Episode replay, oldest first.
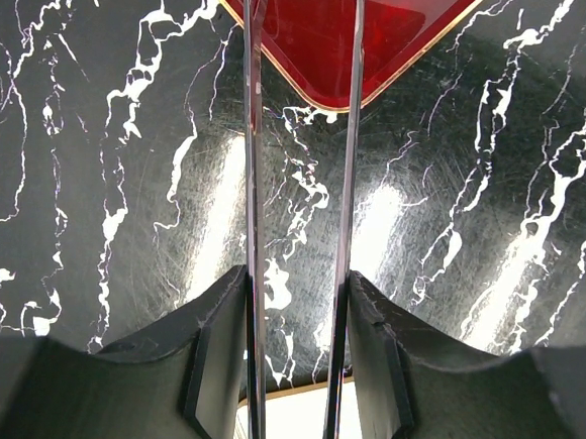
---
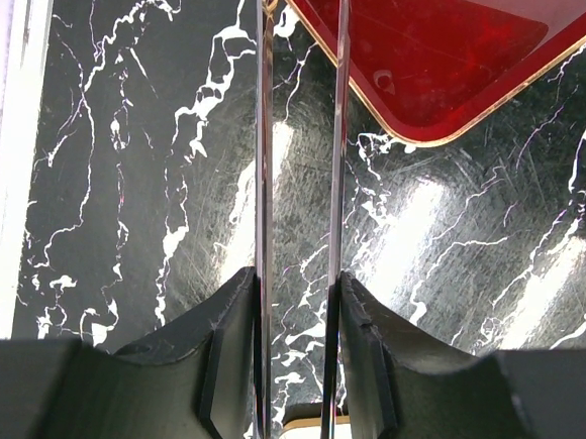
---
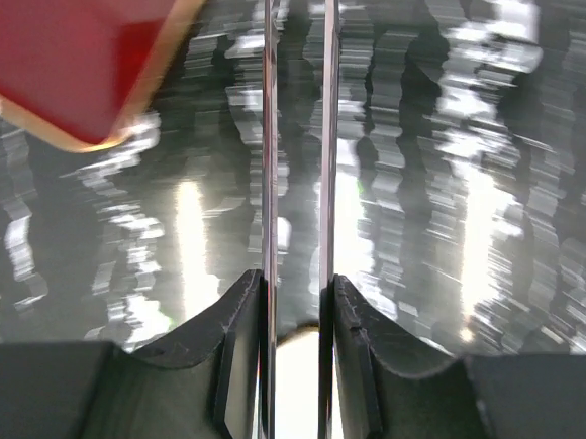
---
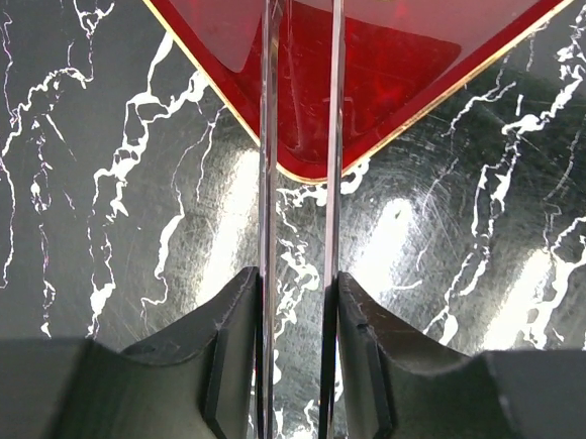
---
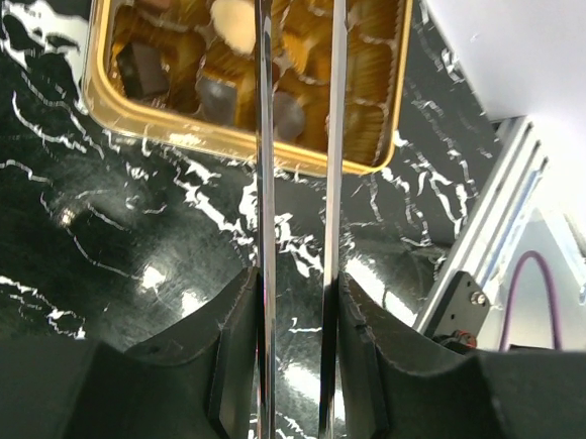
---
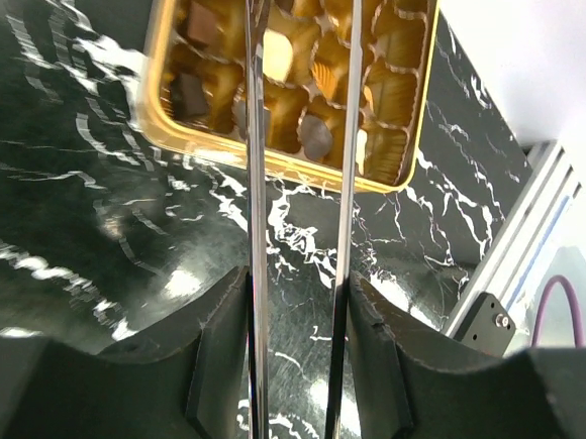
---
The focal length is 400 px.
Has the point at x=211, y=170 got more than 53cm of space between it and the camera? no
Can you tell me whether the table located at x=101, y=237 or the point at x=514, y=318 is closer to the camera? the table located at x=101, y=237
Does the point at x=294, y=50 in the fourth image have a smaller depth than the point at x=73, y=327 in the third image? yes
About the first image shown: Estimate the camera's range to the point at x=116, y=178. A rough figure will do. 28cm
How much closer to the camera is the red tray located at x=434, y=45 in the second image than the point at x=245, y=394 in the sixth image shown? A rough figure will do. 7cm
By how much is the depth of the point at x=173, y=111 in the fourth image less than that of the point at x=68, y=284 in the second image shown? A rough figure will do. 6cm
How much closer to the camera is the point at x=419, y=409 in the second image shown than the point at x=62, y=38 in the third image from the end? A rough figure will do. 19cm
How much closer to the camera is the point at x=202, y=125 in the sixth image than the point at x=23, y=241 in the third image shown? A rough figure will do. 7cm
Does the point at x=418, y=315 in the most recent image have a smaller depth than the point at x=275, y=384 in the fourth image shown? no
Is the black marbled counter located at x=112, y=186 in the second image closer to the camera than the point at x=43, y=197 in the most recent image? no
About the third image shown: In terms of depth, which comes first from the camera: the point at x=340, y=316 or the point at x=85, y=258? the point at x=340, y=316
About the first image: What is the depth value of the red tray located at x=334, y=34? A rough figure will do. 24cm
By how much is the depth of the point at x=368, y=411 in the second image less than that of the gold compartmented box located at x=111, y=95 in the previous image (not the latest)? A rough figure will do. 9cm
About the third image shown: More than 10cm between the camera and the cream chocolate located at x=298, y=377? yes
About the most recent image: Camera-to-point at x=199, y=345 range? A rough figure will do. 8cm
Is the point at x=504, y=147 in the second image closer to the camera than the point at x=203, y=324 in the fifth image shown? no
